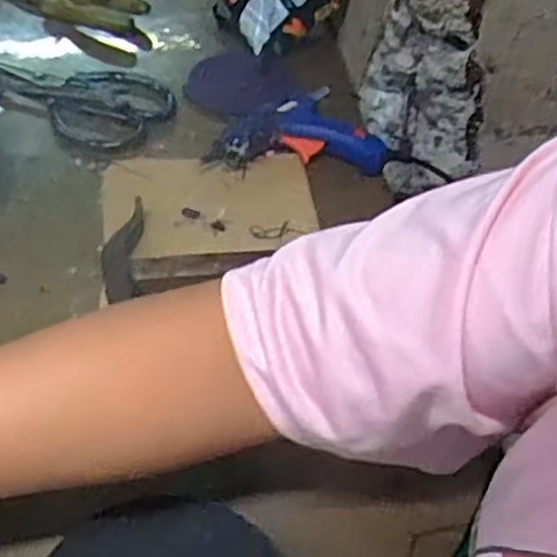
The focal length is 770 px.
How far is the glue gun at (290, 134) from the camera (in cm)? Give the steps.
Endpoints: (216, 140), (389, 152)
True size: about 13.7 cm
Size in the image = sqrt((389 - 216)^2 + (152 - 140)^2) = 173 px
Depth = focal length * true size / size in the image = 770 * 13.7 / 173 = 61.0 cm
